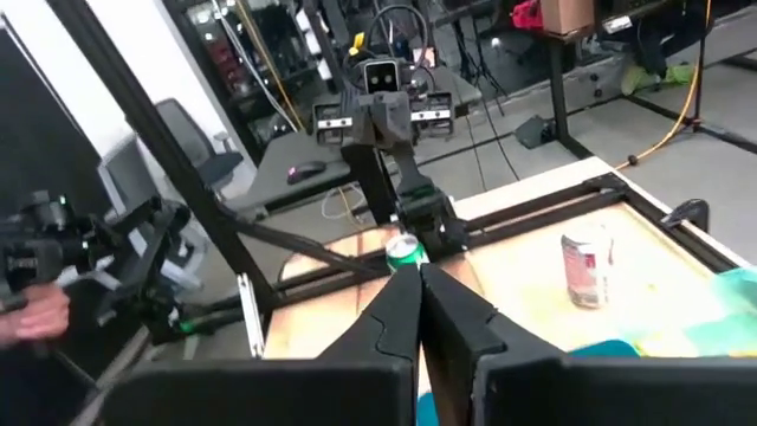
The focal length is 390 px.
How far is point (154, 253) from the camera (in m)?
0.786
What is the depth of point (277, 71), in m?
3.494
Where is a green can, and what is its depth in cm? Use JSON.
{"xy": [406, 252], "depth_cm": 61.2}
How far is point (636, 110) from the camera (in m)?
2.694
